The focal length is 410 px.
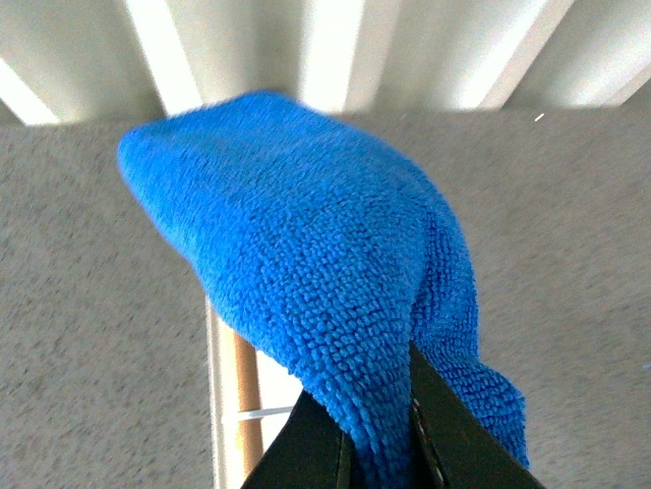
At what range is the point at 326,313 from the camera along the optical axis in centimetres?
7.4

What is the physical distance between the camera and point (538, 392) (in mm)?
321

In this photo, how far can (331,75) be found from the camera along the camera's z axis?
39.6 centimetres

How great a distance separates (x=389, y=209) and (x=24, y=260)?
1.161 ft

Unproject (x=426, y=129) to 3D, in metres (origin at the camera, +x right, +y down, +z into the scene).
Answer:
(0.107, -0.128, 0.430)

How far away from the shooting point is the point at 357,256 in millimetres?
84

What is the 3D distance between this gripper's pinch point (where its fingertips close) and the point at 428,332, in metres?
0.024

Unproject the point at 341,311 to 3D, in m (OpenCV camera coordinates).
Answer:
(0.003, 0.011, 0.074)

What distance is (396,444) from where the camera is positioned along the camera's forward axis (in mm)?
65

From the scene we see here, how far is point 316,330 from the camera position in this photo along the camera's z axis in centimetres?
7.2

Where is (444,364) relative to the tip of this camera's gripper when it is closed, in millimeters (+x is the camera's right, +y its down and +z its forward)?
(23, 9, 7)

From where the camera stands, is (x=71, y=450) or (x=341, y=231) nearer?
(x=341, y=231)

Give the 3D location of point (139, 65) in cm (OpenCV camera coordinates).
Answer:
(-18.0, -17.9, 39.1)

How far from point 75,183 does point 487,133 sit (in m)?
0.414

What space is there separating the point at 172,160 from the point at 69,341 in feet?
0.812

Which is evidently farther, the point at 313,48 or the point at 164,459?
the point at 313,48

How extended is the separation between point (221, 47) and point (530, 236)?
13.06 inches

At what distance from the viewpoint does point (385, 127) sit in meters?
0.427

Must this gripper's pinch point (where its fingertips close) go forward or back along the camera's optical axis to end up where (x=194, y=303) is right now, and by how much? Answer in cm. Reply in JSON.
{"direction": "forward", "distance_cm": 22.9}

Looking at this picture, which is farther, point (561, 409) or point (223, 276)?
point (561, 409)

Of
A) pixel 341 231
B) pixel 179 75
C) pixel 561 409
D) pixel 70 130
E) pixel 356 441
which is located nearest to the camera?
pixel 356 441

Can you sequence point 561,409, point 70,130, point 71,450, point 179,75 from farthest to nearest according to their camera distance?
point 70,130 > point 179,75 > point 561,409 > point 71,450

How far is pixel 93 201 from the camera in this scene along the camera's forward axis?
36.5 cm

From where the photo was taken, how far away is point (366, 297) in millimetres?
77

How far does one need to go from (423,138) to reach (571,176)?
6.22 inches

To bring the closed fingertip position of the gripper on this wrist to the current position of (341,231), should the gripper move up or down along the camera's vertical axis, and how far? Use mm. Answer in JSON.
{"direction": "up", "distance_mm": 25}

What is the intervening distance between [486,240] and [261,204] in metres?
0.322
